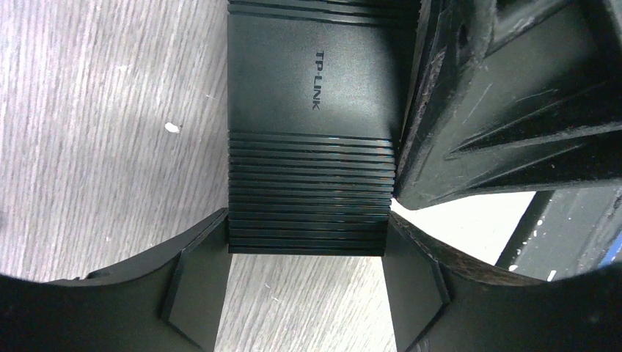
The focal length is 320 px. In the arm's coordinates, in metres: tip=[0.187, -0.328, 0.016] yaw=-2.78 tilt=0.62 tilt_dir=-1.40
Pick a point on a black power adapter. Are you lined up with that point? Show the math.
Black power adapter: at (320, 53)
Spot straight below the gripper: (304, 215)
Gap right in the picture ≈ 0.003 m
Gap up in the picture ≈ 0.070 m
Picture right, in the arm's axes = (cos(yaw), sin(yaw)) = (cos(-2.78), sin(-2.78)) = (-0.935, -0.354)
Picture up, in the arm's axes = (-sin(yaw), cos(yaw)) = (0.354, -0.935)
Move = gap right · picture right + gap up · picture up = 0.003 · (-0.935, -0.354) + 0.070 · (0.354, -0.935) = (0.022, -0.067) m
Goal = tip + move = (0.187, -0.328) + (0.022, -0.067) = (0.209, -0.395) m
Distance to move = √(0.022² + (-0.067)²) = 0.071 m
Lined up (within 0.02 m)? 0.071 ≥ 0.02, so no
